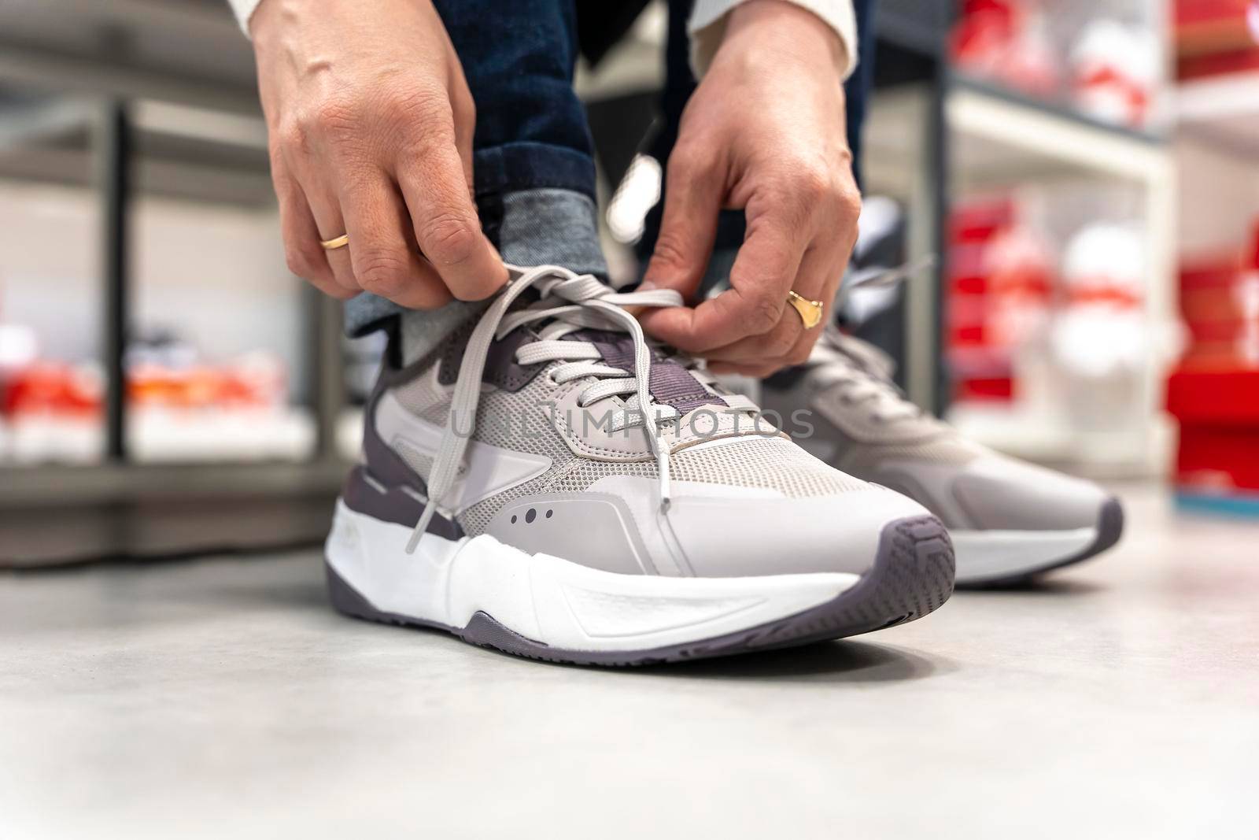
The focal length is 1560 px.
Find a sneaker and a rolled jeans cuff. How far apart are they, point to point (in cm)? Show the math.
Sneaker: pixel (608, 499), depth ≈ 58.8 cm
Rolled jeans cuff: pixel (516, 243), depth ≈ 64.3 cm
Offset in the image plane ≈ 11.0 cm
Depth offset = 64.3 − 58.8 = 5.5 cm
Straight-line distance = √(offset in the image plane² + depth offset²) = √(11.0² + 5.5²) = 12.3 cm
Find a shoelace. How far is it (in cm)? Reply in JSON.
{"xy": [581, 361], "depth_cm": 61.9}
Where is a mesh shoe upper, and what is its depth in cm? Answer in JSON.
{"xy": [627, 474], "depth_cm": 59.0}
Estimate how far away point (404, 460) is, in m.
0.663
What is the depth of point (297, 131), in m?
0.578
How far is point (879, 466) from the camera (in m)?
0.759
